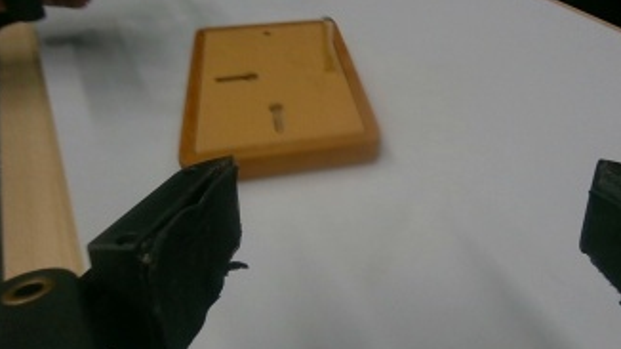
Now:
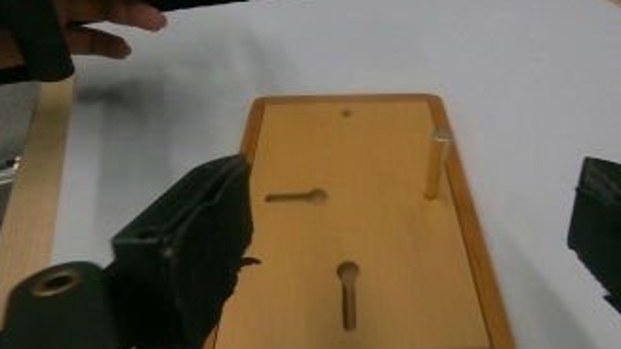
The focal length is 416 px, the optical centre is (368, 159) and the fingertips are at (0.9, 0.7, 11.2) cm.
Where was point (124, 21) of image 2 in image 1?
out of view
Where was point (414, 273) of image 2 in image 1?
[318, 106]
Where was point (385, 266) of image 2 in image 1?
[300, 104]
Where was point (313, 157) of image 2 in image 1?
[245, 57]
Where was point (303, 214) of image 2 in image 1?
[243, 86]
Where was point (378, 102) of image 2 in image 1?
[289, 25]
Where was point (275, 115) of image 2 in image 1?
[213, 36]
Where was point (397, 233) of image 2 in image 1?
[307, 89]
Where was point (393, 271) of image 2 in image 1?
[305, 106]
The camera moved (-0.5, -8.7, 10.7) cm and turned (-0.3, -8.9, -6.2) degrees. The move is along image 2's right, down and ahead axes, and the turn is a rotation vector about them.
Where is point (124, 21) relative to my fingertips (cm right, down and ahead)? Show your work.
In image 1: out of view, so can't triangulate
Depth ≈ 25.6 cm
Right of the camera ≈ -15.2 cm
Down from the camera ≈ -8.6 cm
From the fingertips = (right, down, depth) - fingertips = (-15.2, -8.6, 25.6) - (0.9, 0.7, 11.2) = (-16.1, -9.3, 14.4) cm
Between the fingers? no
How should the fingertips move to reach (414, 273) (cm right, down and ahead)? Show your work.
In image 1: (318, 106)
Lens distortion: small
Without the rotation = (318, 106) rotated by (0.3, 8.9, 6.2) degrees = (389, 103)
Parallax in y = 103 - 273 = -170 px
Pixels from centre = 103 - 159 = -56 px
Depth = (focal length · move down - pixels from centre · move ahead) / parallax = (416 · (-8.7) - (-56) · 10.7) / (-170) = (-3619.2 - (-599.2)) / (-170) = -3020 / (-170) = 17.8 cm
Right of the camera = (x - centre x) · depth / focal length = (414 - 368) · 17.8 / 416 = 2.0 cm
Down from the camera = (y - centre y) · depth / focal length = (273 - 159) · 17.8 / 416 = 4.9 cm
From the fingertips = (right, down, depth) - fingertips = (2.0, 4.9, 17.8) - (0.9, 0.7, 11.2) = (1.1, 4.2, 6.6) cm
Between the fingers? no
